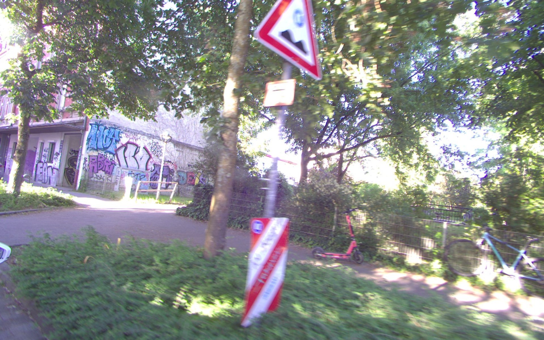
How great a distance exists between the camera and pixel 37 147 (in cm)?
2047

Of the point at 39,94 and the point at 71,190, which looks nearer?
the point at 39,94

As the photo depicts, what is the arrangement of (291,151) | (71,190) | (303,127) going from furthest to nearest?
(71,190) → (291,151) → (303,127)

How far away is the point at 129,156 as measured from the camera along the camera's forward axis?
59.8 feet

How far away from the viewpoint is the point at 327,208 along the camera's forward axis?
772cm

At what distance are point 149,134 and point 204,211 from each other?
11712 millimetres

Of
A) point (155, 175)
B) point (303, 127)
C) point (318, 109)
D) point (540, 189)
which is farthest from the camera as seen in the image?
point (155, 175)

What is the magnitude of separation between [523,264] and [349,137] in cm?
1200

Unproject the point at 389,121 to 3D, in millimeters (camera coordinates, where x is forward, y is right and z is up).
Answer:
(3680, 1530, 717)

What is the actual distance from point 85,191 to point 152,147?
5.09 m

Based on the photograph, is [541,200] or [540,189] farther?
[540,189]

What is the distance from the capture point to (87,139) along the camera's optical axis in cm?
1615

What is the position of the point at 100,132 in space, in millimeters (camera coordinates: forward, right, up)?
(16675, -10298, 2599)

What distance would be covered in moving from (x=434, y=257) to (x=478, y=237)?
3.42 feet

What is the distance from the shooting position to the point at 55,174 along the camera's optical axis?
59.3 feet

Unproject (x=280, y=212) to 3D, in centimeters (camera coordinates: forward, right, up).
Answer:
(1032, 25, -124)

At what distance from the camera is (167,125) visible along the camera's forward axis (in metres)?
20.4

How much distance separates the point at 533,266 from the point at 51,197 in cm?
1321

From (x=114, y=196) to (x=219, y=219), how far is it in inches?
297

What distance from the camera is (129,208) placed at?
11.7m

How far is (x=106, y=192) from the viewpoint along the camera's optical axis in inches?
588

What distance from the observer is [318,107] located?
142 inches

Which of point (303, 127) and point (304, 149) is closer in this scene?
point (303, 127)
